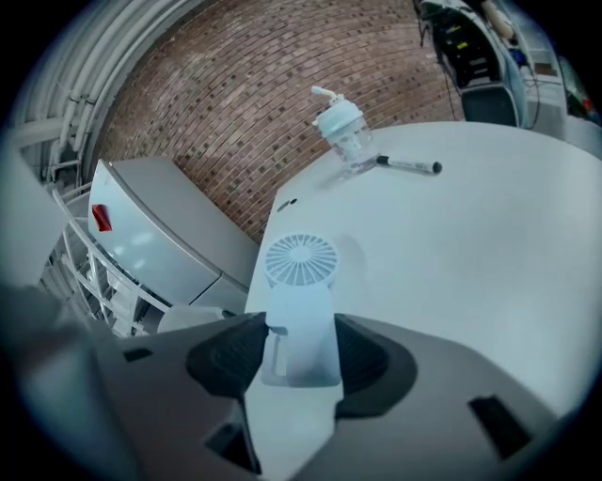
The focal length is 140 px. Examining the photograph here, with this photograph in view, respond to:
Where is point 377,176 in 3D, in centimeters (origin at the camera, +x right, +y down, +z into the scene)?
(14.0, -12.6, 23.3)

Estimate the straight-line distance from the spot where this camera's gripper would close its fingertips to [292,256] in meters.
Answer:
0.044

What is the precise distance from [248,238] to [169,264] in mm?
622

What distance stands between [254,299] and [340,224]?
0.596ft

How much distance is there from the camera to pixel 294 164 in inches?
37.17

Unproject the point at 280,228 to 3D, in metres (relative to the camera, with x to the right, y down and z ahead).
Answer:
(-0.055, -0.038, 0.357)

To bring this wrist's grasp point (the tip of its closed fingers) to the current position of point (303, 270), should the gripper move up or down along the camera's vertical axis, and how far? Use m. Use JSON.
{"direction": "up", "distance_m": 0.032}

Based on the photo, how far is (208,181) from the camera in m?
0.911

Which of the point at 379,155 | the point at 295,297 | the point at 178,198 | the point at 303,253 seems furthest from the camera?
the point at 178,198

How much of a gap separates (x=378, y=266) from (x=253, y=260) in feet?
3.102

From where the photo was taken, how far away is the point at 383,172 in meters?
0.230

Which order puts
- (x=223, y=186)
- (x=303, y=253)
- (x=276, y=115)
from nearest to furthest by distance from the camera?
(x=303, y=253) < (x=276, y=115) < (x=223, y=186)

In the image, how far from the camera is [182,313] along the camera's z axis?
517mm

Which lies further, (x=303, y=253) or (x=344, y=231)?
(x=344, y=231)

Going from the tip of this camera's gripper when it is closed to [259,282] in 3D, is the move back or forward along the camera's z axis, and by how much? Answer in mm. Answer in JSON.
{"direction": "forward", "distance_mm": 139}

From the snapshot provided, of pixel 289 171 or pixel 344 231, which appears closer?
pixel 344 231

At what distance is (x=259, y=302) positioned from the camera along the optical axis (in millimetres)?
205

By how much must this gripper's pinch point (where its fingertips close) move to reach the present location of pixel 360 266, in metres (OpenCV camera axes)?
(0.068, -0.029, 0.035)

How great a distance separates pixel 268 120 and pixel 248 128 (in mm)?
141

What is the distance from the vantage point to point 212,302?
0.708 meters

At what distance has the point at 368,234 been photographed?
163mm

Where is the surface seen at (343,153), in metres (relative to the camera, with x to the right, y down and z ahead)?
(0.087, -0.189, 0.264)

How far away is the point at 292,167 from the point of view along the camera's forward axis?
3.120 ft

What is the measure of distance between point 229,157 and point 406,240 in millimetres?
1129

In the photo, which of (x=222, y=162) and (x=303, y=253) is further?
(x=222, y=162)

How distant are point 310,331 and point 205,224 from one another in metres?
0.896

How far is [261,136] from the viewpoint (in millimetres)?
812
